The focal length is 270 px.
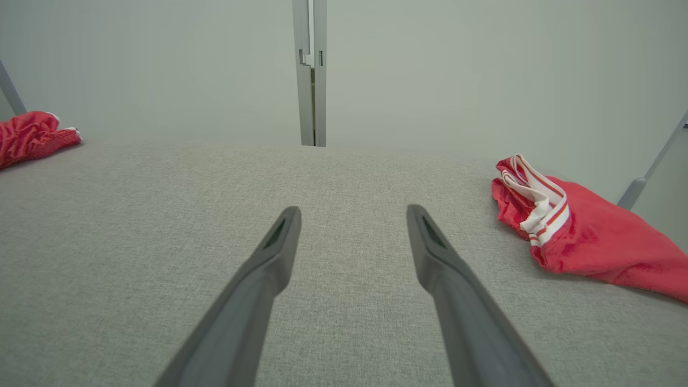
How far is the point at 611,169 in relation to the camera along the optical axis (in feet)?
2.48

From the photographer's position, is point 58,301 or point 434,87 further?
point 434,87

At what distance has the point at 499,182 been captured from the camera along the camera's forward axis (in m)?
0.37

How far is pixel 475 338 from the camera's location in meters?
0.06

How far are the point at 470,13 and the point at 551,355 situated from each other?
2.276 feet

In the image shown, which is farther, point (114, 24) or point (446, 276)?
point (114, 24)

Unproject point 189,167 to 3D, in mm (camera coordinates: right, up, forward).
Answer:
(-224, 34, 384)

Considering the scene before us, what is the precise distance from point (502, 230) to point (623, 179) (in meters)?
0.83

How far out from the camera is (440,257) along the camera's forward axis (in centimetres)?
8.0

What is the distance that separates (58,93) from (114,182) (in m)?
0.85

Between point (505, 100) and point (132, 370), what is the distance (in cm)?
85.5

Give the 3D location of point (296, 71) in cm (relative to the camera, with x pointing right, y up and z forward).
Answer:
(-12.6, 32.3, 71.2)

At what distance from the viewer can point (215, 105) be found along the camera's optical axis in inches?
30.84

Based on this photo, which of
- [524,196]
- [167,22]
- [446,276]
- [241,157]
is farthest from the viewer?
[167,22]

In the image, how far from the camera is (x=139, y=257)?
241 millimetres

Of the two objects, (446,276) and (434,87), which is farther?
(434,87)

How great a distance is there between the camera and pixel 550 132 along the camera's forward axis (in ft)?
2.37

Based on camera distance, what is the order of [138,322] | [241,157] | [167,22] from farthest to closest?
[167,22]
[241,157]
[138,322]

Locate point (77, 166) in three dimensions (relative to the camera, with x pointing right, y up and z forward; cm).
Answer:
(-40.2, 3.8, 38.6)

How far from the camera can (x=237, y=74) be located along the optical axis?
730 millimetres

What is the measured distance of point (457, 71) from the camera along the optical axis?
0.67m

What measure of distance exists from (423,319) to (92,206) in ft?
1.24

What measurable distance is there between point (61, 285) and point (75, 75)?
934 millimetres
